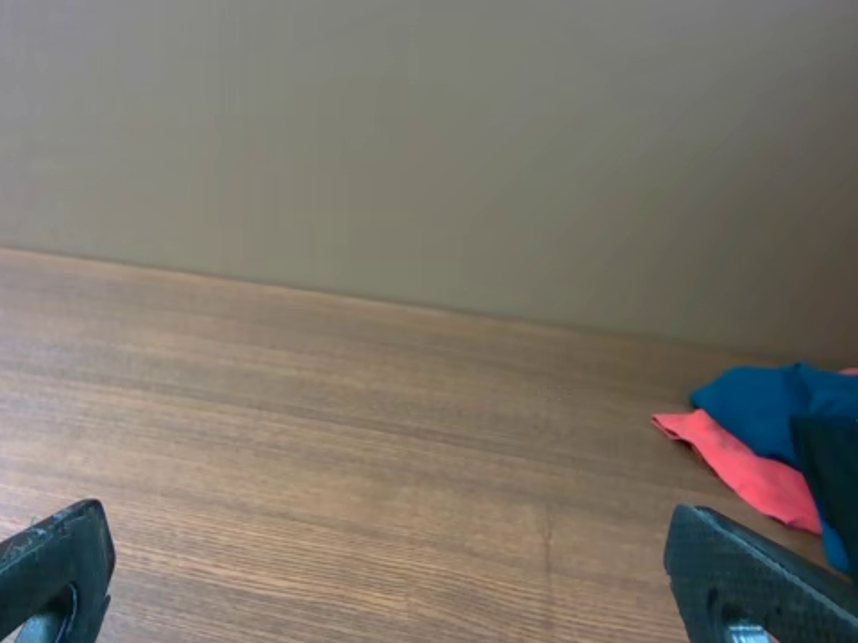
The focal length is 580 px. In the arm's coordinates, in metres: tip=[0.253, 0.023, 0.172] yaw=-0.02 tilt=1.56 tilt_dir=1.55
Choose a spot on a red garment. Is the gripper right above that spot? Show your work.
Red garment: at (762, 479)
Where the gripper would land: below the image
Gap right in the image ≈ 0.269 m
Gap up in the image ≈ 0.244 m
Image right, in the arm's axes = (cos(yaw), sin(yaw)) = (cos(-0.02), sin(-0.02)) = (1.000, -0.020)
Image up, in the arm's axes = (-sin(yaw), cos(yaw)) = (0.020, 1.000)
Move = gap right · image right + gap up · image up = 0.269 · (1.000, -0.020) + 0.244 · (0.020, 1.000) = (0.274, 0.239) m
New position = tip + move = (0.253, 0.023) + (0.274, 0.239) = (0.527, 0.262) m
Distance to move = √(0.274² + 0.239²) = 0.364 m
Lined up (within 0.02 m)? 0.364 ≥ 0.02, so no
